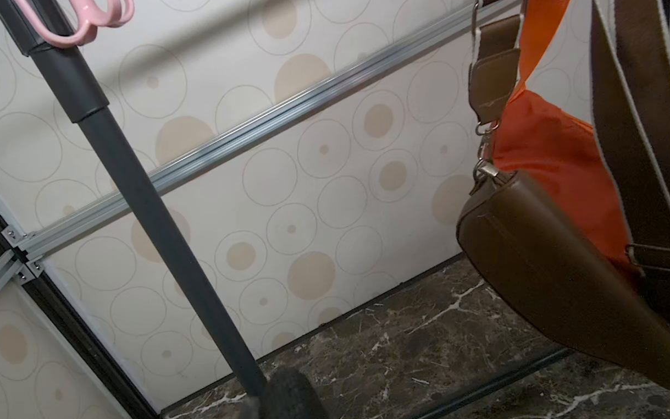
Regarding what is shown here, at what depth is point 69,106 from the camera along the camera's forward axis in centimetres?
20.1

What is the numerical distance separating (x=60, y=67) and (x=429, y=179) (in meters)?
0.696

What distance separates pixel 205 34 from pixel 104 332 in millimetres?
548

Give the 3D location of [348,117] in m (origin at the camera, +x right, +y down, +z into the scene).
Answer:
(0.019, -0.155, 0.683)

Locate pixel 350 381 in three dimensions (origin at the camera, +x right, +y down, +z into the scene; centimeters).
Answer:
(2.0, 28.1, 66.1)

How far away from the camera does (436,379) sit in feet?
2.045

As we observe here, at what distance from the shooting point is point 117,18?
0.193 meters

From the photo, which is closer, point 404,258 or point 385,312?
point 385,312

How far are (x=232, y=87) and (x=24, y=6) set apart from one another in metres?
0.429

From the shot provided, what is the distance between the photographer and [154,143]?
1.860ft

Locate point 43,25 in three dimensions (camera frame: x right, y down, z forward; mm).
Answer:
(-158, -94, 173)

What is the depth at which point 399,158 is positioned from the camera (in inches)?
29.64

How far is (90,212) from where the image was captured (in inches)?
21.22

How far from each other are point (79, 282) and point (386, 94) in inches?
25.27

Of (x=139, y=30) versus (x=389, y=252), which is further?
(x=389, y=252)

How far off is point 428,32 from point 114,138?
1.920ft

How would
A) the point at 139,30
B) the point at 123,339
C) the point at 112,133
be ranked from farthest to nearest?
1. the point at 123,339
2. the point at 139,30
3. the point at 112,133

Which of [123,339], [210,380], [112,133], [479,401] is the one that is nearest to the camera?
[112,133]

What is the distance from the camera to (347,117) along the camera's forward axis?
68.2 cm

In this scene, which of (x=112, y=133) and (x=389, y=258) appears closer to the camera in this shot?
(x=112, y=133)

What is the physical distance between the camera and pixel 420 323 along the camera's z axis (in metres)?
0.721

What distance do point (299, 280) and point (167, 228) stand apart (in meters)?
0.530

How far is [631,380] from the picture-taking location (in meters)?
0.556
